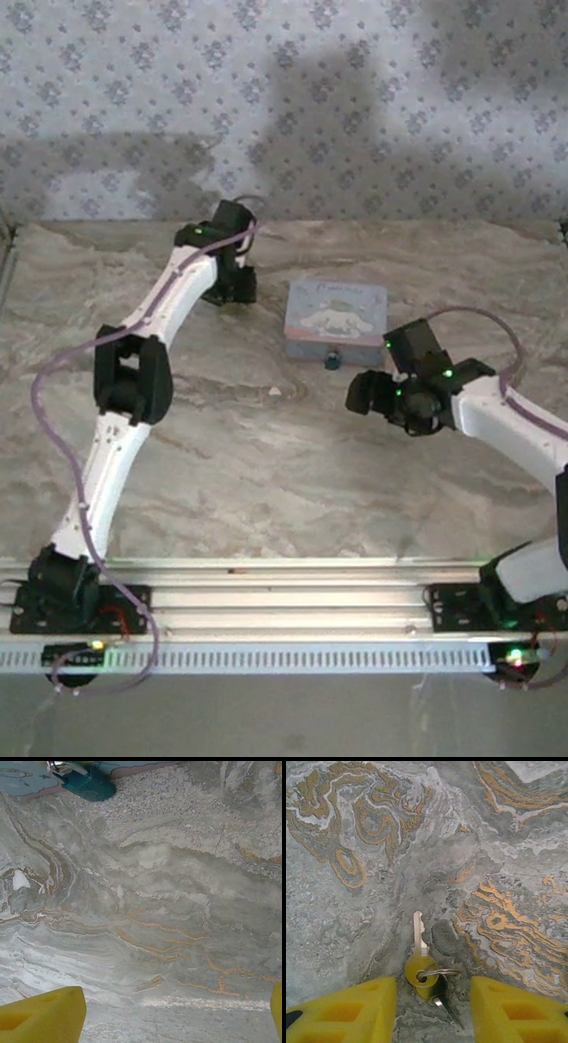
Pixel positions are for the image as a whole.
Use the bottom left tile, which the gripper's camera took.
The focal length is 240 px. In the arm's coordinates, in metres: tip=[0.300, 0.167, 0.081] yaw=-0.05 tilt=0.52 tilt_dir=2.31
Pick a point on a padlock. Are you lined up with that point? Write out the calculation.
Padlock: pixel (92, 786)
Going straight down, the gripper lands at: (215, 952)
Error right in the picture ≈ -0.074 m
Error up in the picture ≈ 0.108 m
Picture right, in the arm's axes = (cos(yaw), sin(yaw)) = (cos(-0.05), sin(-0.05)) = (0.999, -0.050)
Picture up, in the arm's axes = (-sin(yaw), cos(yaw)) = (0.050, 0.999)
Move = error right × picture right + error up × picture up = -0.074 × (0.999, -0.050) + 0.108 × (0.050, 0.999) = (-0.069, 0.112) m
New position = tip + move = (0.300, 0.167) + (-0.069, 0.112) = (0.231, 0.279) m
Length of the move = √((-0.069)² + 0.112²) = 0.132 m
Lined up (within 0.02 m)? 0.132 ≥ 0.02, so no
